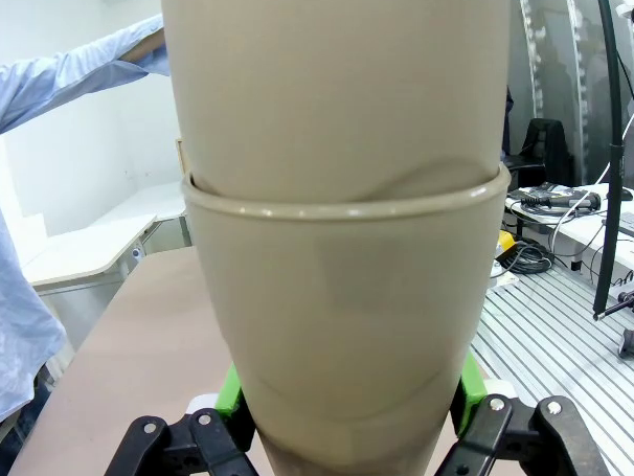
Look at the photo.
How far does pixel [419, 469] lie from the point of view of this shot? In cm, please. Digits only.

10.4

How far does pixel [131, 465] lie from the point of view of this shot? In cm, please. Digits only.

7.0

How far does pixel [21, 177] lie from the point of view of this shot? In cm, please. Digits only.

152.8

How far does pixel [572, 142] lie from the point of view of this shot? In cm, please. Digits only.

262.4

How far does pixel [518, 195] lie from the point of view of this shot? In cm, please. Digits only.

114.5

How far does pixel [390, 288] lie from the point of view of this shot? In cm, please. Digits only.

6.3

